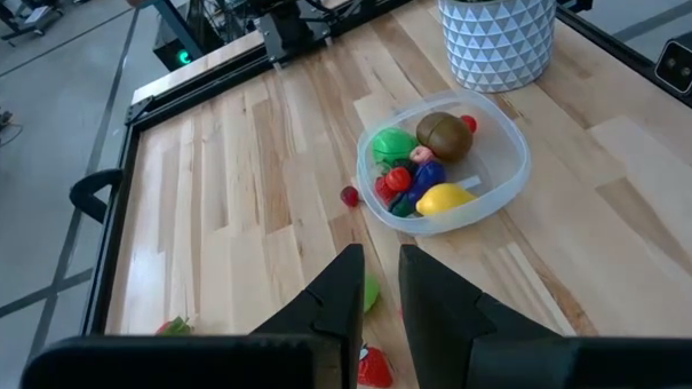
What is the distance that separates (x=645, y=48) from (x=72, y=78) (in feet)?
14.332

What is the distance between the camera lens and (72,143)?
9.044 ft

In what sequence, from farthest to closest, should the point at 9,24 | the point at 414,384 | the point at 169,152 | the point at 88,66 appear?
the point at 9,24 → the point at 88,66 → the point at 169,152 → the point at 414,384

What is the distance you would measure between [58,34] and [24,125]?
1.964 m

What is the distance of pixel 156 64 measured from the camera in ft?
10.239

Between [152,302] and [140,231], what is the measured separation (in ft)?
0.446

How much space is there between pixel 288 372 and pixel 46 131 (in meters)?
3.906

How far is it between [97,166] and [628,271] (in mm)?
2835

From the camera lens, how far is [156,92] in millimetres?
790

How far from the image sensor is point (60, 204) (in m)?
2.319

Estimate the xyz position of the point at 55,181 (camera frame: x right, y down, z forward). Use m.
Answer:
(-1.954, -0.088, 2.510)

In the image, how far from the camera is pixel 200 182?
0.572m

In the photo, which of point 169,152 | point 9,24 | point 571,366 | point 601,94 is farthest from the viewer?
point 9,24

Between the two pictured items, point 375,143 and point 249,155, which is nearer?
point 375,143

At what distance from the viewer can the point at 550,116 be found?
421 millimetres

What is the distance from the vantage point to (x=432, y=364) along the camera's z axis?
0.248 feet

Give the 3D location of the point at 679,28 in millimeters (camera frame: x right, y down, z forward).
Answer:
(1333, -664, 1444)

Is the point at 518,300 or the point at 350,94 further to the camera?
the point at 350,94

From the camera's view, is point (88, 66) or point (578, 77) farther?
point (88, 66)

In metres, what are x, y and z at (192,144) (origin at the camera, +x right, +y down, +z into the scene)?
(-0.263, -0.086, 0.642)

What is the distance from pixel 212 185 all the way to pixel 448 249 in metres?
0.364

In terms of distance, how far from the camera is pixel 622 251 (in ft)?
1.029

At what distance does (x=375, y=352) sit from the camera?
31.7 centimetres
